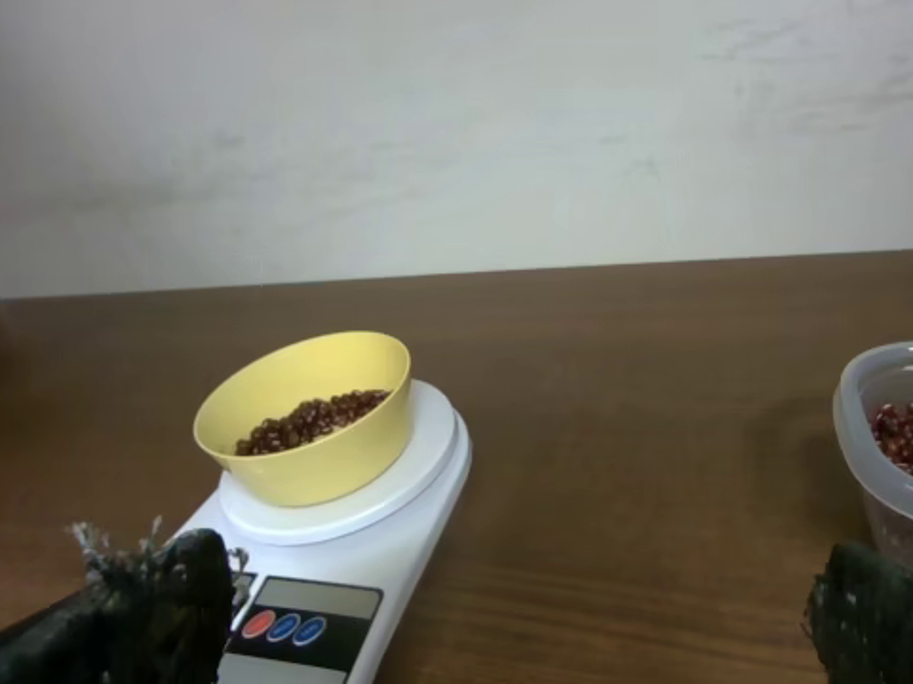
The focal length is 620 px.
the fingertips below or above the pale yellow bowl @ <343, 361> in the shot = below
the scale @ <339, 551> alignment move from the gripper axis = left: 99 millimeters, down: 157 millimeters
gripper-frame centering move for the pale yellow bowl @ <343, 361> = left: 122 millimeters, down: 105 millimeters
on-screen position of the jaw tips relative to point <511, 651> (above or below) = above
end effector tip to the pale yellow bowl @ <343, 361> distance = 324 millimeters
